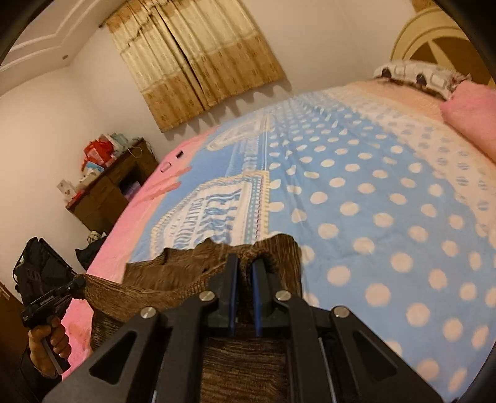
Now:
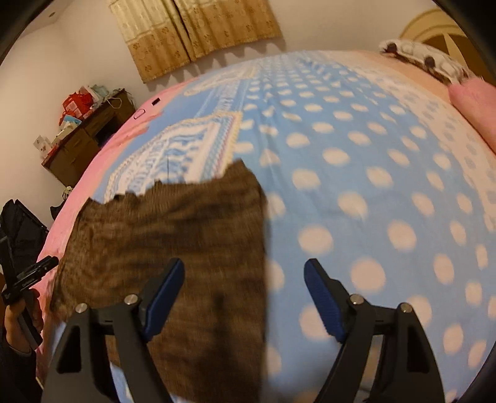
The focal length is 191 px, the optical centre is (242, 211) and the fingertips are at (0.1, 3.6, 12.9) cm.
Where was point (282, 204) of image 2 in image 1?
[312, 251]
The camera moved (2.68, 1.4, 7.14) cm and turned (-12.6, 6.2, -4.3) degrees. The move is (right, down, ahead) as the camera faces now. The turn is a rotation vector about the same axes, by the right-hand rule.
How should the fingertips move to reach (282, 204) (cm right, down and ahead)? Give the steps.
In image 1: (312, 251)
Lens distortion: small
With the camera's turn undone = (312, 251) rotated by (12.6, -6.2, 4.3) degrees = (287, 212)
Disparity in y = 212 − 204 = 8 px, too small to triangulate
Depth ≈ 19.5 cm
Right of the camera = (x − centre x) × depth / focal length = (282 − 242) × 19.5 / 191 = 4.1 cm
Down from the camera = (y − centre y) × depth / focal length = (204 − 211) × 19.5 / 191 = -0.7 cm
Offset = (right, down, depth) − fingertips = (4.1, -0.7, 19.5) − (0.1, 3.6, 12.9) = (4.0, -4.3, 6.6) cm
Is that point where the fingertips would close? no
